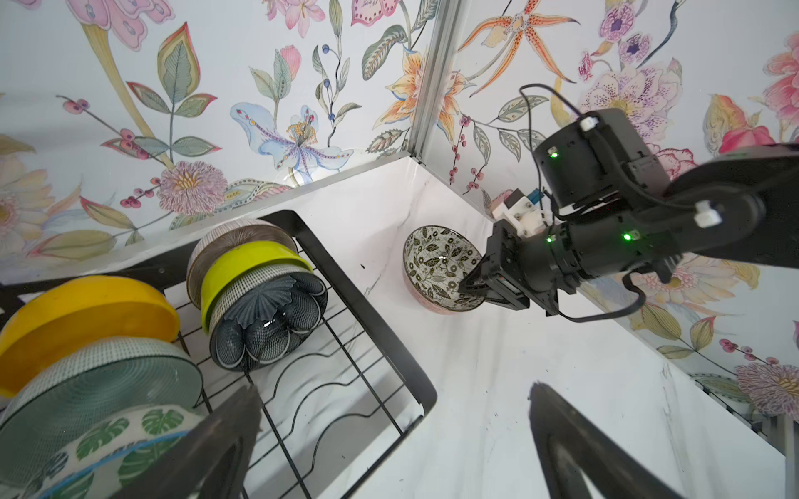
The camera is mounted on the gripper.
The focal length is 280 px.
**If someone blew on the glossy yellow bowl seen at 98,307 from the side facing away from the middle of the photo, which way would it drift in the image, right or left?**
Right.

**If a crop mistakenly cut the part of the glossy yellow bowl seen at 98,307 out of the photo, which half was removed, left or right?**
Left.

